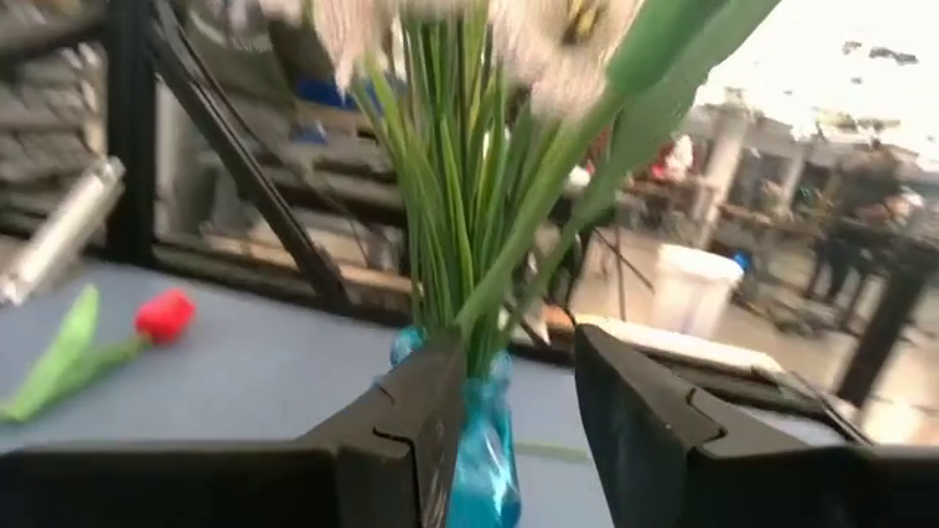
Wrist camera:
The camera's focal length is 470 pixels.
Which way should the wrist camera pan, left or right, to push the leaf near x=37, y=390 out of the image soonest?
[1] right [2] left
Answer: [1] right
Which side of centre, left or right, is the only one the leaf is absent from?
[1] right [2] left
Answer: [1] right
